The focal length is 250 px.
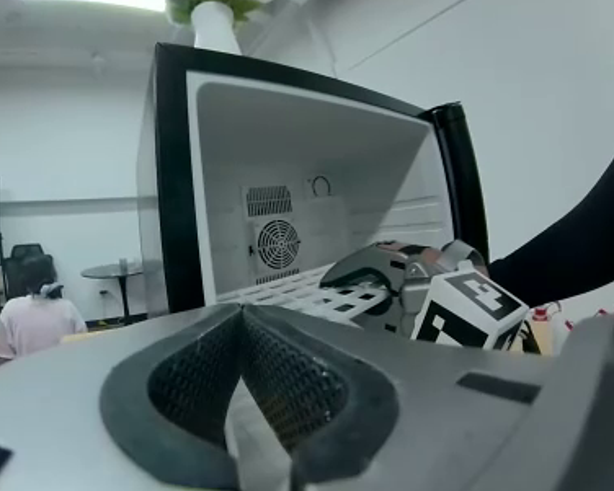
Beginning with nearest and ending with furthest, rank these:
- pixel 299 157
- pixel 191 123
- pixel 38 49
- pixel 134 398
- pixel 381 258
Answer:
pixel 134 398 → pixel 191 123 → pixel 381 258 → pixel 299 157 → pixel 38 49

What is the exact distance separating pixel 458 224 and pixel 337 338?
0.370 meters

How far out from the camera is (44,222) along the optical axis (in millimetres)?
1640

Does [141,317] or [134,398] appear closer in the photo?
[134,398]

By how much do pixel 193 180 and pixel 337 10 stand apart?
7.820 feet

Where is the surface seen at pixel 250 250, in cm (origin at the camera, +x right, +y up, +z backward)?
(-8.7, -0.9, -38.7)

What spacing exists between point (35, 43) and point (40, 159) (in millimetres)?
1277

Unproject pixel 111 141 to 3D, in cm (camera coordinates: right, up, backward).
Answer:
(-210.8, 108.2, -196.5)

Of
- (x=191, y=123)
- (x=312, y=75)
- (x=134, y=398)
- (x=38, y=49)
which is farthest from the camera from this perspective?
(x=38, y=49)

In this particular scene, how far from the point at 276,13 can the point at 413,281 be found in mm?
2830

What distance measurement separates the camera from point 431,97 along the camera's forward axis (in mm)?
1351

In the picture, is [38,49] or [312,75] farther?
[38,49]

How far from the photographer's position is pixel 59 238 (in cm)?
177.4

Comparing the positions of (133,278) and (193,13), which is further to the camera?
(133,278)

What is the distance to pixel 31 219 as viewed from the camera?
5.036ft

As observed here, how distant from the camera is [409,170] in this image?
398 mm

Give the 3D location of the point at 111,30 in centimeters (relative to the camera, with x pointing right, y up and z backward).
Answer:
(-188.3, 215.2, -134.3)

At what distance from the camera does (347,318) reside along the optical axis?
233 millimetres

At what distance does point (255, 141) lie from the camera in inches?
10.14

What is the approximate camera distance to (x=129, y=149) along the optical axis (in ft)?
6.947

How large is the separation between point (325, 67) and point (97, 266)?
302.9 cm

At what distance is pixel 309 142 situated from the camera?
12.11 inches

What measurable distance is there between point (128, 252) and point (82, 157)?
1.193m
